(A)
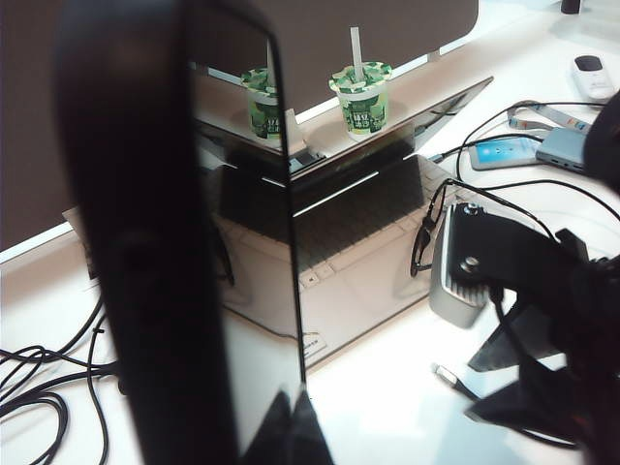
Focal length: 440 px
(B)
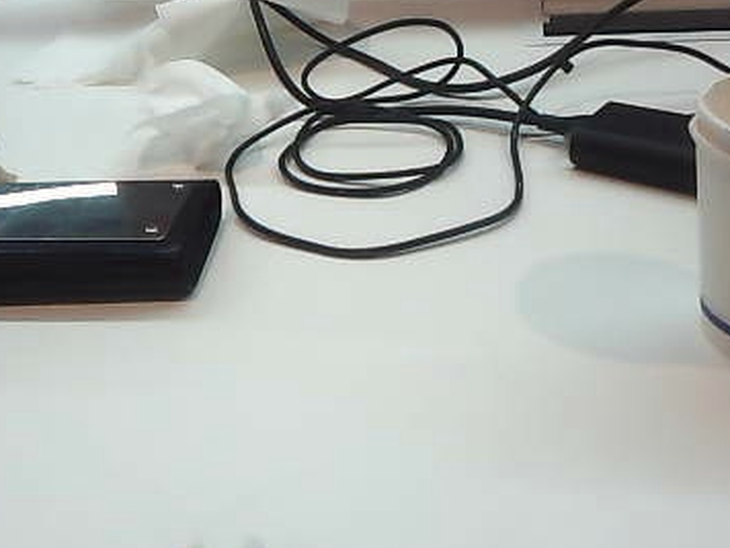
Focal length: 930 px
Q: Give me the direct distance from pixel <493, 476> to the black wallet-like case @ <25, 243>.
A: around 23.6 cm
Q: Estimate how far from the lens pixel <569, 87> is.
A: around 59.4 cm
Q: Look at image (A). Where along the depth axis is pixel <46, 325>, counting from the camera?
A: around 54.1 cm
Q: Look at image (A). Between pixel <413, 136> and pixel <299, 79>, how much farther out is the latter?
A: around 21.5 cm
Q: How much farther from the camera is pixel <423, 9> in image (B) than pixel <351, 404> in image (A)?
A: 36.6 cm
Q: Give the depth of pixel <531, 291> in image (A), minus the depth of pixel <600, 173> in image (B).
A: -28.1 cm
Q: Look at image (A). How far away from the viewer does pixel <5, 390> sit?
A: around 47.6 cm
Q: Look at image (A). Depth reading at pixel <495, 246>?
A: around 21.8 cm
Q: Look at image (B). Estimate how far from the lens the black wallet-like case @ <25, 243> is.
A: around 41.9 cm
